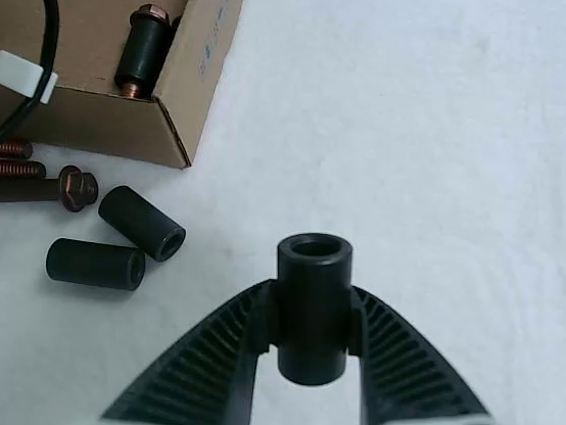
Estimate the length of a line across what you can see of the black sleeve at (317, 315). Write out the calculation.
Physical span ≈ 4.2 cm
Edges: (317, 233), (317, 385)
Span in the image = 385 - 233 = 152 px
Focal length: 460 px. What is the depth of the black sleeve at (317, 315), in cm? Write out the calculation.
Depth = focal length × physical span / span in the image = 460 × 4.2 / 152 = 12.7 cm
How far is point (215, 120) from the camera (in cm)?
23.1
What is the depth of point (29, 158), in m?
0.218
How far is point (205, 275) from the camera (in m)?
0.202
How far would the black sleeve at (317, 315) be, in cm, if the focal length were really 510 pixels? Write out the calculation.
Depth = focal length × physical span / span in the image = 510 × 4.2 / 152 = 14.1 cm
